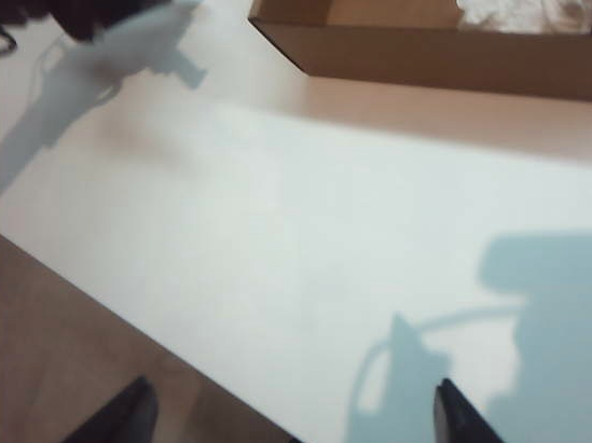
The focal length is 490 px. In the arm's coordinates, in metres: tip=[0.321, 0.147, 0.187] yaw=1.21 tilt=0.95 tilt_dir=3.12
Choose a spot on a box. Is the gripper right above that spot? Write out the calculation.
Box: pixel (353, 13)
Where the gripper would land: (471, 383)
Error right in the picture ≈ -0.058 m
Error up in the picture ≈ 0.224 m
Picture right, in the arm's axes = (cos(yaw), sin(yaw)) = (cos(1.21), sin(1.21)) = (0.353, 0.936)
Picture up, in the arm's axes = (-sin(yaw), cos(yaw)) = (-0.936, 0.353)
Move = error right × picture right + error up × picture up = -0.058 × (0.353, 0.936) + 0.224 × (-0.936, 0.353) = (-0.230, 0.025) m
New position = tip + move = (0.321, 0.147) + (-0.230, 0.025) = (0.091, 0.172) m
Length of the move = √((-0.230)² + 0.025²) = 0.231 m
Lined up (within 0.02 m)? 0.231 ≥ 0.02, so no
